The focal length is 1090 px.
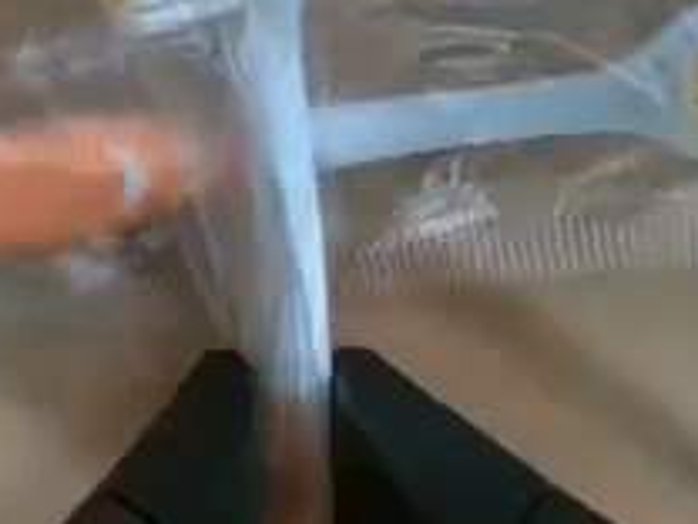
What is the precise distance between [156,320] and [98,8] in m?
0.03

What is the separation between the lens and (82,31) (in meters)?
0.10

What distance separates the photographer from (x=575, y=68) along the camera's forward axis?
10.5cm

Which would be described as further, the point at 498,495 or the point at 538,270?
the point at 538,270

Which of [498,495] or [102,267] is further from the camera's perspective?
[102,267]

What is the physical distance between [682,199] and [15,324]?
6.7cm

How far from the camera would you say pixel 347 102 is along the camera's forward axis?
104mm

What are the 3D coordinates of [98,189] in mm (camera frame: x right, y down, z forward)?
(-24, -7, 102)

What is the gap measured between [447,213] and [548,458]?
28 millimetres

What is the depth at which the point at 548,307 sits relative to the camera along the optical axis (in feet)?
0.37

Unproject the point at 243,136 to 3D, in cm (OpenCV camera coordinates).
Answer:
(-1.0, -1.2, 10.2)

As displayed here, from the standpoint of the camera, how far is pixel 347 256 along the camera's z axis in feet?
0.36

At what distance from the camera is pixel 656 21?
10.4 centimetres

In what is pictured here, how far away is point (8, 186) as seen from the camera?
10.2cm

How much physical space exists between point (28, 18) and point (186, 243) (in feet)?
0.09

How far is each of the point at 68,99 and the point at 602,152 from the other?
5.1 centimetres

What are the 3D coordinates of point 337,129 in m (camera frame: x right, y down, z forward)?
(-0.002, -0.013, 0.105)

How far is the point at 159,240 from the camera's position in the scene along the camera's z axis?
10.6 centimetres

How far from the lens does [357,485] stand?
0.280 ft

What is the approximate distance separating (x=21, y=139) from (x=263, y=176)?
24 millimetres
